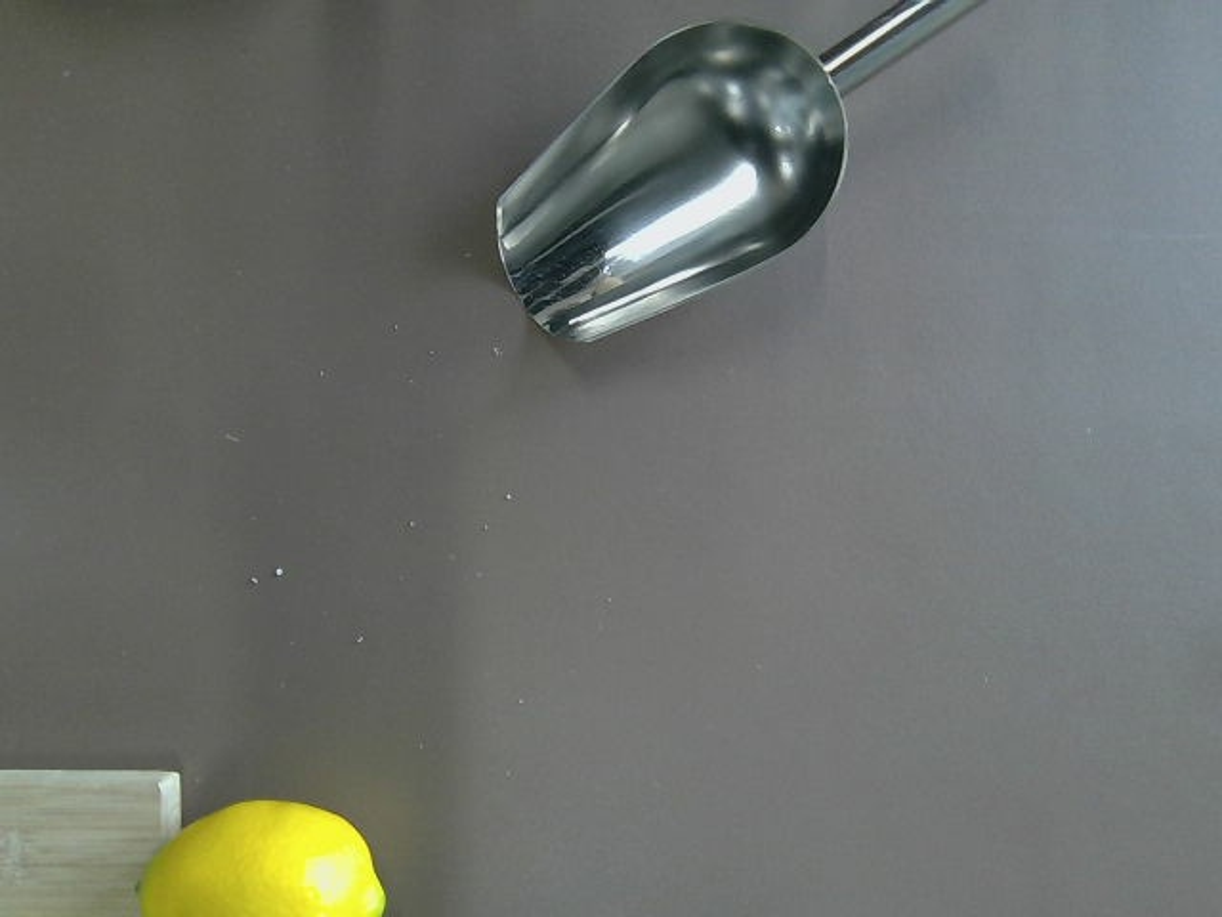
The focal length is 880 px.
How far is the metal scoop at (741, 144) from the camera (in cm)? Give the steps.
Physical size ≈ 9.4 cm
Opposite edges: (648, 51), (815, 219)
Size in pixels = √((815 − 648)² + (219 − 51)²) = 237 px
Depth = focal length × physical size ÷ size in pixels = 880 × 9.4 ÷ 237 = 34.9 cm
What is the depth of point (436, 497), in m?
0.38
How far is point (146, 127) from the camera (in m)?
0.38
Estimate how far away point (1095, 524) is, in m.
0.38
